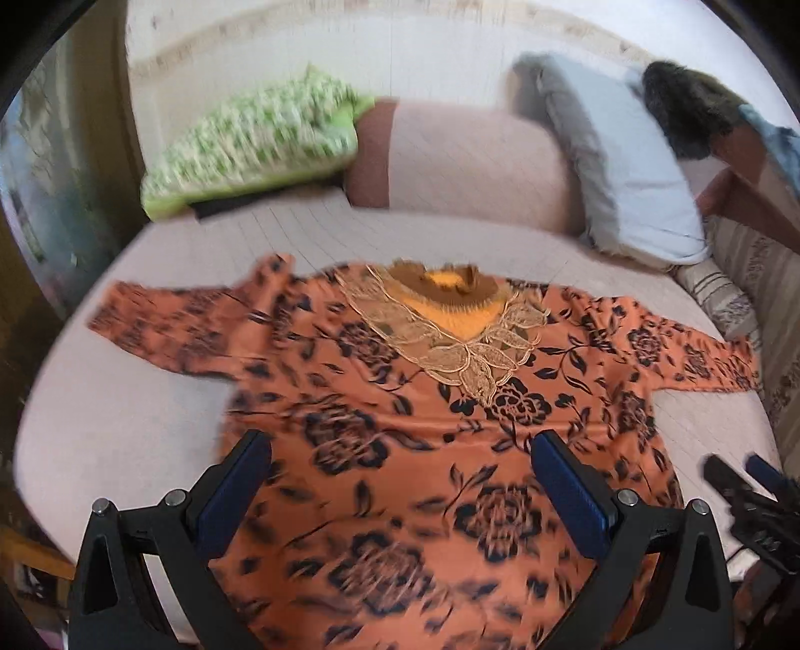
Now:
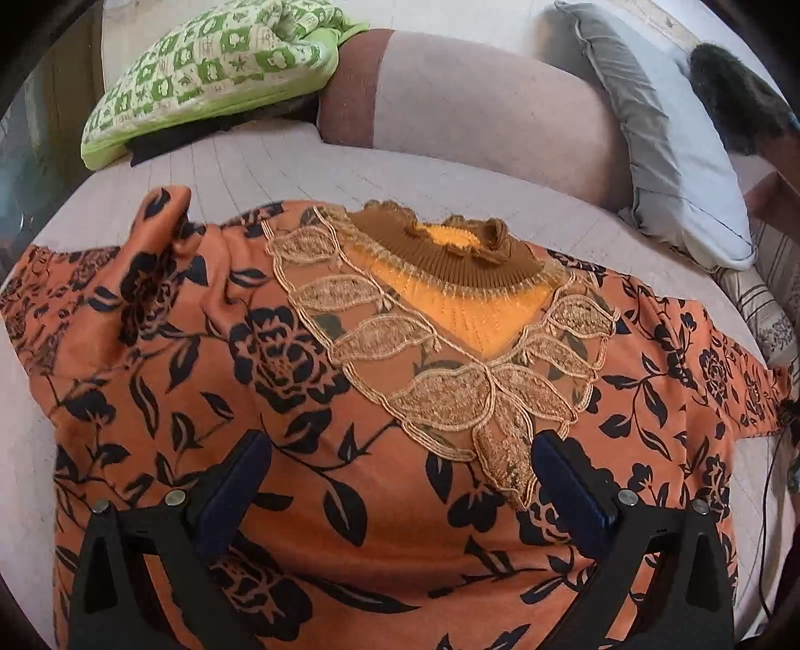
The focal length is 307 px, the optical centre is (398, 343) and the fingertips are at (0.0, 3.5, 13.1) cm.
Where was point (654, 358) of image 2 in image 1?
[579, 336]
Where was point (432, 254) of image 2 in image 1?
[434, 290]
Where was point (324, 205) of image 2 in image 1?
[372, 264]
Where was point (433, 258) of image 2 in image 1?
[435, 292]
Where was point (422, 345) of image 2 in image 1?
[432, 336]
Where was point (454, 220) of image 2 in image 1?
[447, 267]
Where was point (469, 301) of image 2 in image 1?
[456, 313]
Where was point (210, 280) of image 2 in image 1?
[314, 309]
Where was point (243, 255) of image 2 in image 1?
[330, 295]
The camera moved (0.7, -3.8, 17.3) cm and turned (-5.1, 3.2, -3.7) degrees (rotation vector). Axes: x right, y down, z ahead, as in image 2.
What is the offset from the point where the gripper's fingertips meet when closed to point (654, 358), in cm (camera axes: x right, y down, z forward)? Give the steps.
Match in image 1: (579, 336)
Lens distortion: too large to triangulate
Depth: about 18.5 cm
Right of the camera: about 20.8 cm
Down from the camera: about 1.3 cm
Offset = (right, down, depth) - fingertips = (20.8, 1.3, 18.5) - (0.0, 3.5, 13.1) = (20.8, -2.2, 5.4) cm
Between the fingers? no
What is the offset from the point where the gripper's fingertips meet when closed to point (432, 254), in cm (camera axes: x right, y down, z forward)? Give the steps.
Match in image 1: (434, 290)
Lens distortion: small
With the camera's turn undone = (434, 290) rotated by (5.1, -3.2, 3.7) degrees = (422, 264)
Disparity in x = 422 - 432 = -10 px
Pixels from centre = 422 - 398 = 24 px
Depth = (focal length * move right - pixels from centre * move ahead) / disparity = (307 * 0.7 - 24 * 17.3) / (-10) = (214.9 - 415.2) / (-10) = -200.3 / (-10) = 20.0 cm
Right of the camera: about 2.3 cm
Down from the camera: about -6.0 cm
Offset = (right, down, depth) - fingertips = (2.3, -6.0, 20.0) - (0.0, 3.5, 13.1) = (2.3, -9.5, 6.9) cm
Between the fingers? no
